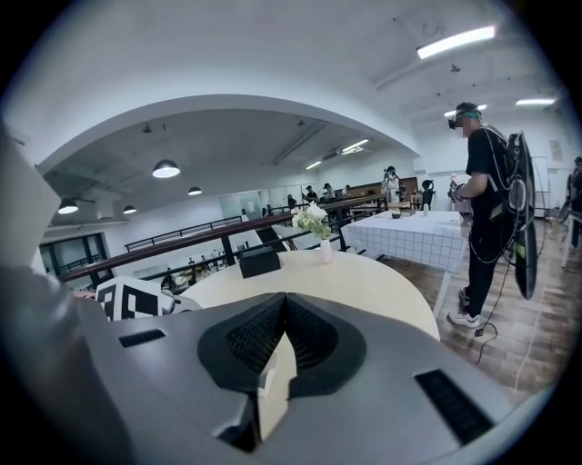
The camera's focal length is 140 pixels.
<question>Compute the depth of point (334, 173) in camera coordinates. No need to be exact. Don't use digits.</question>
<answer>Six hundred thirteen centimetres.</answer>
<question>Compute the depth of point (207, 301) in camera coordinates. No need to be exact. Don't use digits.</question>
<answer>Forty-nine centimetres.</answer>
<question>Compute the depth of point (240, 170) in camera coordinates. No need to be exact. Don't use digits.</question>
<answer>Five hundred thirty-six centimetres.</answer>
